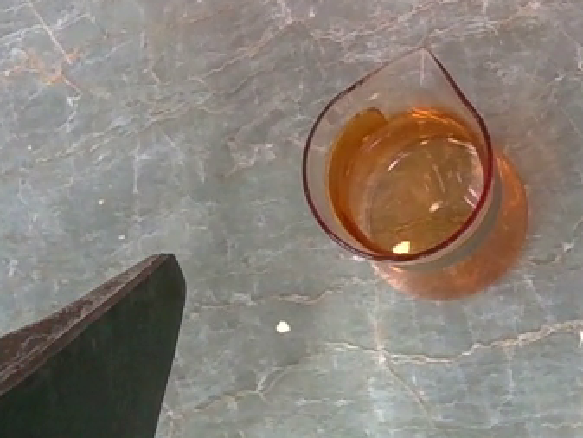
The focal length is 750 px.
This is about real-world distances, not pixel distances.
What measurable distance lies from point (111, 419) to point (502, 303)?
0.947 ft

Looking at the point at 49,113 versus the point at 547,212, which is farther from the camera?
the point at 49,113

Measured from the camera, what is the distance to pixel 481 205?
0.887ft

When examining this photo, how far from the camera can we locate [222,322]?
42.4 centimetres

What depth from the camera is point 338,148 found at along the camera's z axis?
0.293 m

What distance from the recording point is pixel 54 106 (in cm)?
48.1

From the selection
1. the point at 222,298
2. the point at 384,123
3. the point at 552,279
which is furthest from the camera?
the point at 222,298

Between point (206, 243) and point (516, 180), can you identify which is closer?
point (516, 180)

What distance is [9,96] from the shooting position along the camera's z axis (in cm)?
49.3

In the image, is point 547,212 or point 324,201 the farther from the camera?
point 547,212

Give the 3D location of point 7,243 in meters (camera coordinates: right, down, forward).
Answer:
(-0.168, 0.014, 0.477)

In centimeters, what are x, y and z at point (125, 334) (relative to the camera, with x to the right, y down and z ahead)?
(-2.6, 1.8, 12.4)

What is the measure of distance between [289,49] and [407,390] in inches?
7.99

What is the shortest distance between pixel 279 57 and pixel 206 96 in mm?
49

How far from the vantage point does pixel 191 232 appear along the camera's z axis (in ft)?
1.437

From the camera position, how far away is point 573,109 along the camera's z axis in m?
0.375

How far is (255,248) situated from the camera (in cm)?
42.4

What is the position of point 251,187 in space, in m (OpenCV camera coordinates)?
(-0.021, -0.018, 0.430)

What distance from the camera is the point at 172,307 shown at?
0.149 m

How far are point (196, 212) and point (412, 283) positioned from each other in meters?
0.133

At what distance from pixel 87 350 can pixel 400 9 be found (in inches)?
13.65

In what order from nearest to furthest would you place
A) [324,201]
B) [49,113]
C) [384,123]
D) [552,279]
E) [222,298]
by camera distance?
[324,201] < [384,123] < [552,279] < [222,298] < [49,113]

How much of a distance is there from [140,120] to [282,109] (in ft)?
0.292
